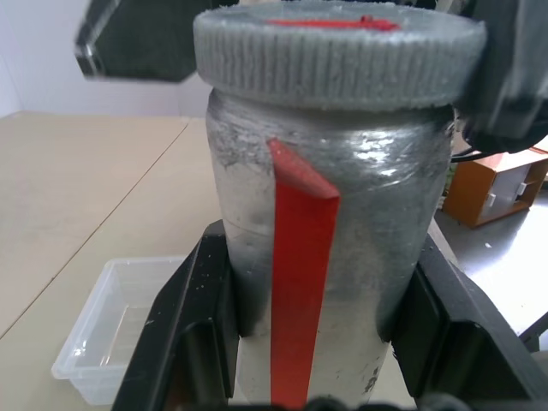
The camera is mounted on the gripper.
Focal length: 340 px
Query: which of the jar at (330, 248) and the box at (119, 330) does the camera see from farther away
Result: box
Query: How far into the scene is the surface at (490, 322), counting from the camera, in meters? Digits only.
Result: 0.059
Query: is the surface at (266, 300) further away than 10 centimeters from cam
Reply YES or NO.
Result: NO
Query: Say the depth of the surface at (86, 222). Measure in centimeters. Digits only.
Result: 38.6
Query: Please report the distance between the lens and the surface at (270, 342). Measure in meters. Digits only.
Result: 0.076
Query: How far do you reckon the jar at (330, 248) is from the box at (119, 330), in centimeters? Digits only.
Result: 24.4
